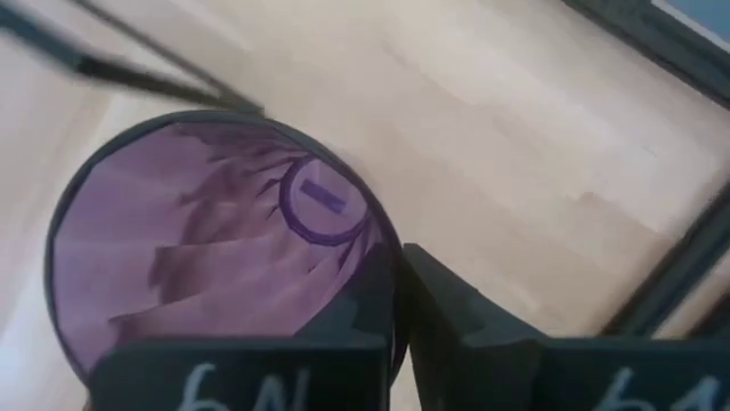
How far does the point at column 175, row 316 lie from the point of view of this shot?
12.8cm.
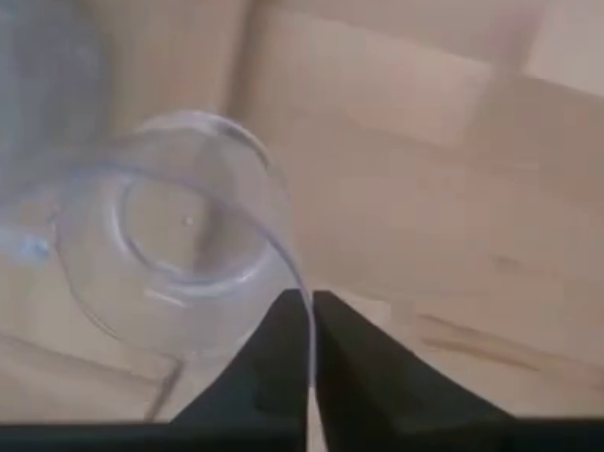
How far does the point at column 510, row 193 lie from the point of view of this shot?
27.7cm.
